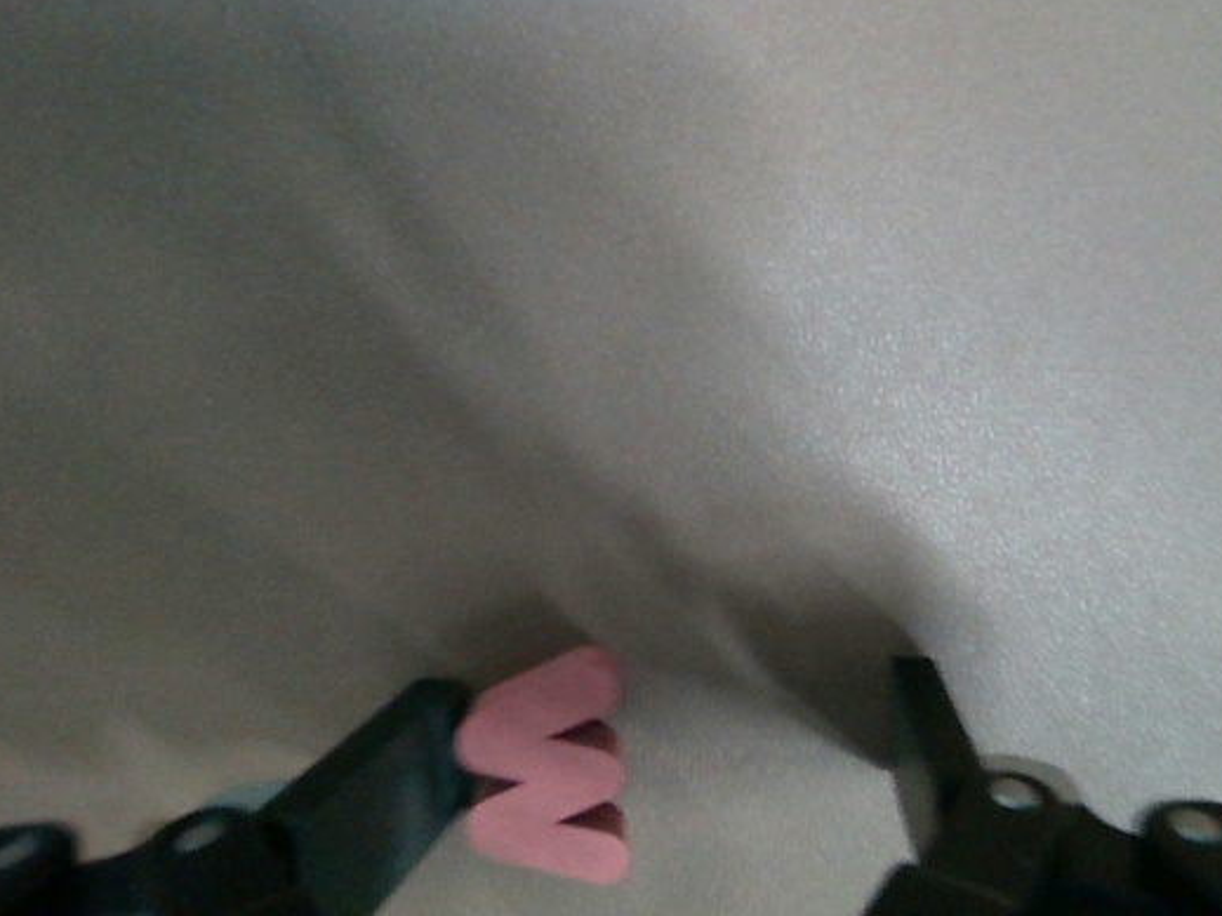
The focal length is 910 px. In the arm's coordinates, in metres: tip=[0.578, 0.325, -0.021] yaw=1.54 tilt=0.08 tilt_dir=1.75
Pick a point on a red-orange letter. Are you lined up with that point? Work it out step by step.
Red-orange letter: at (549, 768)
Going straight down, the gripper lands at: (675, 686)
Offset right in the picture ≈ -0.020 m
Offset up in the picture ≈ -0.003 m
Picture right, in the arm's axes = (cos(yaw), sin(yaw)) = (cos(1.54), sin(1.54)) = (0.031, 1.000)
Picture up, in the arm's axes = (-sin(yaw), cos(yaw)) = (-1.000, 0.031)
Move = offset right × picture right + offset up × picture up = -0.020 × (0.031, 1.000) + (-0.003) × (-1.000, 0.031) = (0.002, -0.020) m
New position = tip + move = (0.578, 0.325) + (0.002, -0.020) = (0.580, 0.305) m
Length of the move = √(0.002² + (-0.020)²) = 0.02010 m
Lined up (within 0.02 m)? 0.02010 ≥ 0.02, so no
